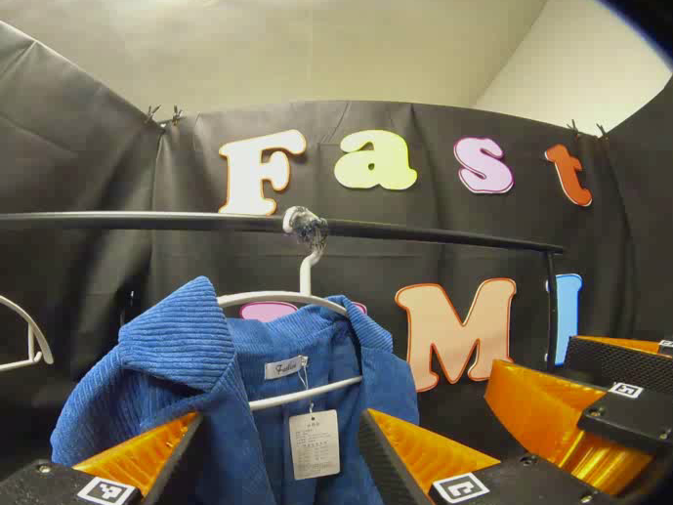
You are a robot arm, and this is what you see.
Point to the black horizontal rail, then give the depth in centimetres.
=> x=438, y=233, 35.0 cm
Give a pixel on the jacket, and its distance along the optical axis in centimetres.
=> x=242, y=424, 13.7 cm
